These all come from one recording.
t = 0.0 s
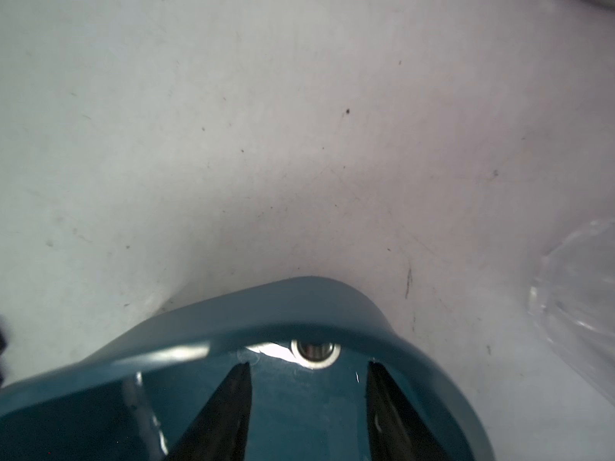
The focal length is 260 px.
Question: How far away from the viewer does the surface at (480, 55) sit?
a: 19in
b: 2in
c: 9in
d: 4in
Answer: d

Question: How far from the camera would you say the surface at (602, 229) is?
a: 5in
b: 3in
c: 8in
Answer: a

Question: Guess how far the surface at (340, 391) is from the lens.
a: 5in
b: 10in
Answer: a

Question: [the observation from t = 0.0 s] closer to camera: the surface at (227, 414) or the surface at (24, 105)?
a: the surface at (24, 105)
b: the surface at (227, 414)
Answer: b

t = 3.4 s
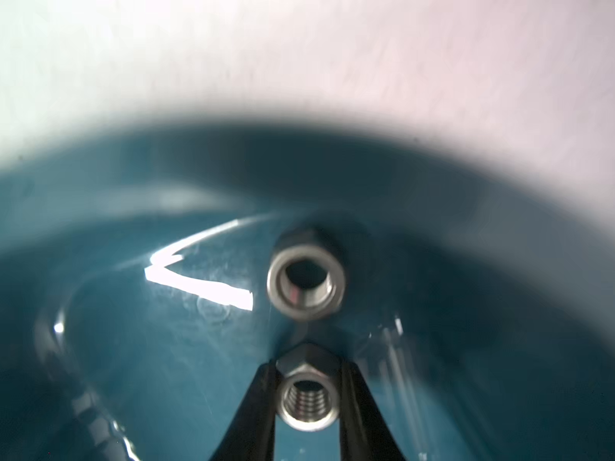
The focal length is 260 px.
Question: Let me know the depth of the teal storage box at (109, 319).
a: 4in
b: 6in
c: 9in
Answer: a

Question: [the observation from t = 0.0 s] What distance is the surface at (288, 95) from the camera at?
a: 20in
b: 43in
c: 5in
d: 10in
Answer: c

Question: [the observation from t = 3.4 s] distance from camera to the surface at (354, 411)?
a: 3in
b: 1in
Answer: a

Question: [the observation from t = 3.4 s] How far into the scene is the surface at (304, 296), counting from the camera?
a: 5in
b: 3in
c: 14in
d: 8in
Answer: b

